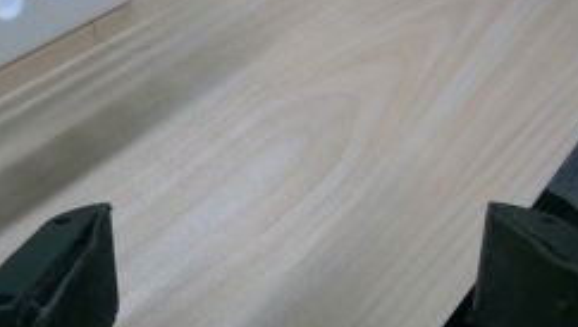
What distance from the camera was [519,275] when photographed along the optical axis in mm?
87

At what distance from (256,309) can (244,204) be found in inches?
1.14

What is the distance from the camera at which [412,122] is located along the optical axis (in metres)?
0.168

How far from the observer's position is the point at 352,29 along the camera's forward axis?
0.612 ft

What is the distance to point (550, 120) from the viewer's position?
0.182m

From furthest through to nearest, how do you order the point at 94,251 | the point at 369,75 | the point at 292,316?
the point at 369,75 > the point at 292,316 > the point at 94,251

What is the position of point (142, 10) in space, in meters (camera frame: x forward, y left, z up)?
(0.170, 0.048, 0.050)

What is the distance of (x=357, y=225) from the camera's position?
142 mm

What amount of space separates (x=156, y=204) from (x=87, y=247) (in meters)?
0.054

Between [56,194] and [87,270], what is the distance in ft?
0.187

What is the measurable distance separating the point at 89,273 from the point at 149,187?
0.187ft

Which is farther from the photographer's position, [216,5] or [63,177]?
[216,5]

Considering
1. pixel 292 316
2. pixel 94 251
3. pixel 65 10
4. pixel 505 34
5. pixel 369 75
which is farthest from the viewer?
pixel 505 34

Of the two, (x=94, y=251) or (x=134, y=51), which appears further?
(x=134, y=51)

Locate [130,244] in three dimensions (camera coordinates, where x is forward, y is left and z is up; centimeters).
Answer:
(12.5, 3.9, -2.0)

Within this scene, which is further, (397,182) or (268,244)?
(397,182)

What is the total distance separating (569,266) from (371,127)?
0.303 feet

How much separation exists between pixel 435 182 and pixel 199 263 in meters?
0.075

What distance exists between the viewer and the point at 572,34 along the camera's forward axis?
0.213 meters

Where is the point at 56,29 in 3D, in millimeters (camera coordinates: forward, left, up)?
(149, 68, 39)

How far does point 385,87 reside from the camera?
0.573 ft

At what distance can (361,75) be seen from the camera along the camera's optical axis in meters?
0.175

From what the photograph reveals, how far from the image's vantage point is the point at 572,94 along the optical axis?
0.632 feet
